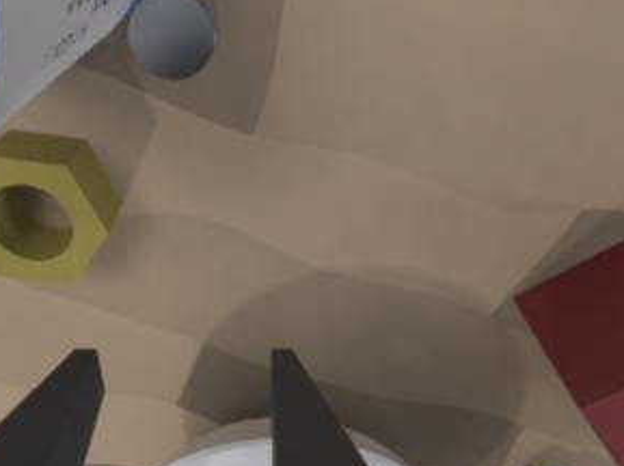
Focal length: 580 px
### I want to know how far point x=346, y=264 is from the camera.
That's 192 mm.

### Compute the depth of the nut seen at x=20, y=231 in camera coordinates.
Around 168 mm.

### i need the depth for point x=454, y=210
Roughly 185 mm.

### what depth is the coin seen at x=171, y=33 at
Maybe 151 mm.

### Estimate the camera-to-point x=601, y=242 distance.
It's 194 mm away.

